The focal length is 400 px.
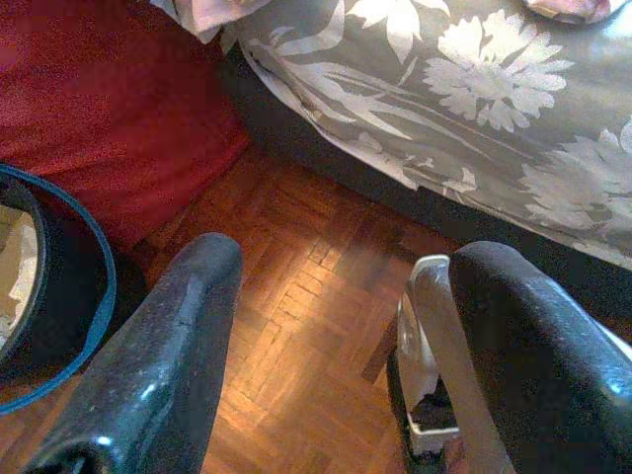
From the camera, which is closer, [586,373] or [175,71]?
[586,373]

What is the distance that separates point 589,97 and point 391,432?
525mm

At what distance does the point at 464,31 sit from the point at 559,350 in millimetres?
311

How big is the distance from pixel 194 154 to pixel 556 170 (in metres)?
0.552

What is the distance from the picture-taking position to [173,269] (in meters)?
0.079

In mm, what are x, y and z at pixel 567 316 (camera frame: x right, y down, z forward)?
(42, 13, 65)

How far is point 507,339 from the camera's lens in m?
0.075

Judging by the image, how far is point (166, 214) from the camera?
728 mm

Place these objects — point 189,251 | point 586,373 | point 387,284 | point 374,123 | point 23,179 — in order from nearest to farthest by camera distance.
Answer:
point 586,373 → point 189,251 → point 374,123 → point 23,179 → point 387,284

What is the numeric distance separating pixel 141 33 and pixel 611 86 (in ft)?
1.695

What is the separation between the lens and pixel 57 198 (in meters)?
0.553

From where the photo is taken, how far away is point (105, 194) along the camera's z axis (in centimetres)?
59.9

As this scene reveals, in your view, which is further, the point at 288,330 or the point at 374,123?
the point at 288,330

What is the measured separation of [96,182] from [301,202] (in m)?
0.336

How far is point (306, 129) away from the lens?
0.541m

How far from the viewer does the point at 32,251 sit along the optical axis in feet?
1.890

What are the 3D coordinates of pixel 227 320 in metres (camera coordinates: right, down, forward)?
(-0.020, 0.019, 0.089)

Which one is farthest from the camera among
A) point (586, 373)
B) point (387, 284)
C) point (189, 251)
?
point (387, 284)

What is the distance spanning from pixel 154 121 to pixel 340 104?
0.312 metres

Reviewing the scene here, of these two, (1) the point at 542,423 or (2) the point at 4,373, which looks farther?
(2) the point at 4,373

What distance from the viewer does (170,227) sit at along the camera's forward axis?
2.483 feet

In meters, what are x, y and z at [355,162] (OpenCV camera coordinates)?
(0.054, -0.105, 0.546)

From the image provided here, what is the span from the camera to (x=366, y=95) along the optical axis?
40.0cm
